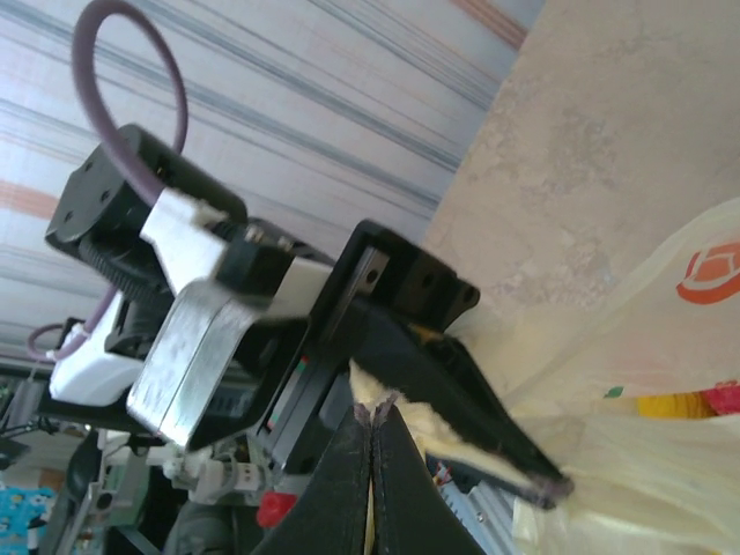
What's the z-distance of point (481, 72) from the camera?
75.2 cm

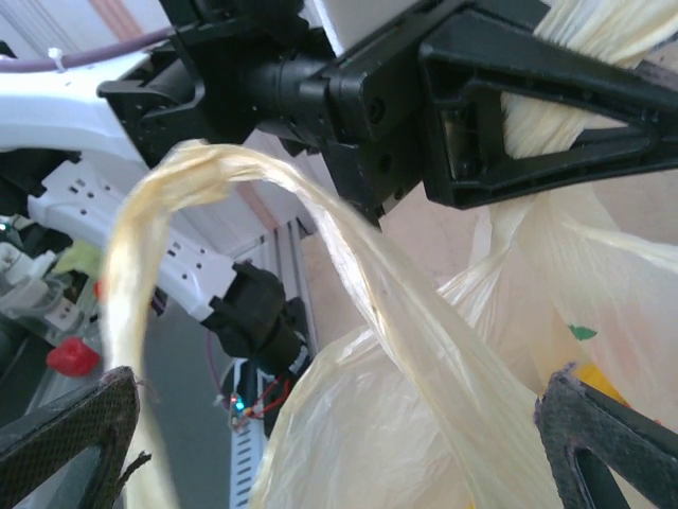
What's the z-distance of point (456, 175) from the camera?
15.1 cm

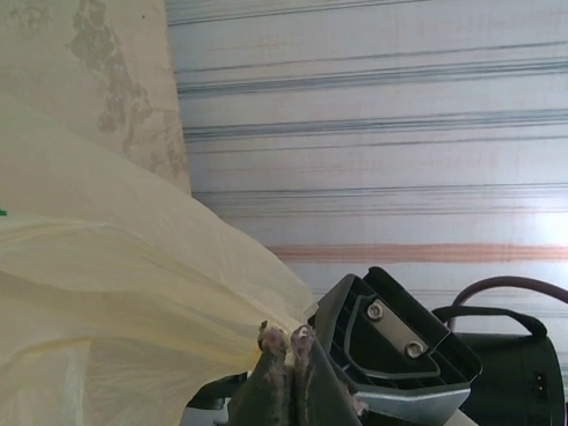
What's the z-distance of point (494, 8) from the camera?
63.6 cm

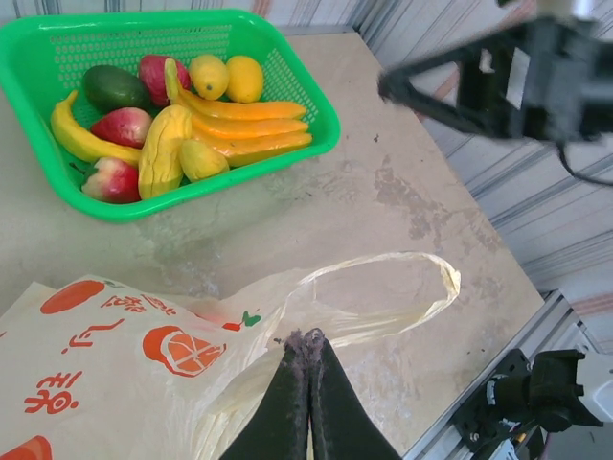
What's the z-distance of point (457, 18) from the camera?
73.4 cm

